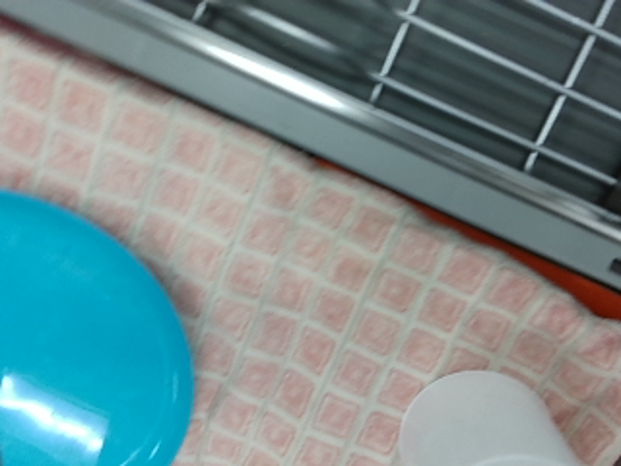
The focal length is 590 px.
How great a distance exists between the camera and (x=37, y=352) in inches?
10.75

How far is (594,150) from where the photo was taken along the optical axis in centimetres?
30.7

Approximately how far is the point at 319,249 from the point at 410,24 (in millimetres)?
125

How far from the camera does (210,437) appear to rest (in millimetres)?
286

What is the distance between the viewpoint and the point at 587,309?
256 millimetres

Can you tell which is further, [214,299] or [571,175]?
[571,175]

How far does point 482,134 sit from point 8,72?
0.715ft

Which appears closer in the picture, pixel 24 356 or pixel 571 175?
pixel 24 356

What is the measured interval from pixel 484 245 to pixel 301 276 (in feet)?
0.267

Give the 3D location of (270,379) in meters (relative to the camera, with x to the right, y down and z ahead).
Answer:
(-0.023, 0.069, 0.277)

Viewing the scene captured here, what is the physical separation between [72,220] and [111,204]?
0.017 metres

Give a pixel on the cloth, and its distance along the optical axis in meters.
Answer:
(330, 253), 0.264 meters

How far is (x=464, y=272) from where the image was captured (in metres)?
0.257

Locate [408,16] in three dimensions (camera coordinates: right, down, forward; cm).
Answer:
(4.1, -10.0, 27.9)

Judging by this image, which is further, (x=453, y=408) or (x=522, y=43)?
(x=522, y=43)

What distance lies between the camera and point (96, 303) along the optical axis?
0.266 meters

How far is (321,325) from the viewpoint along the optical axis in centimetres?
27.4

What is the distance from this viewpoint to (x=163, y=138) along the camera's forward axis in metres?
0.246

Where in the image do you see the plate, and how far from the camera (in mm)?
(78,346), 272 mm
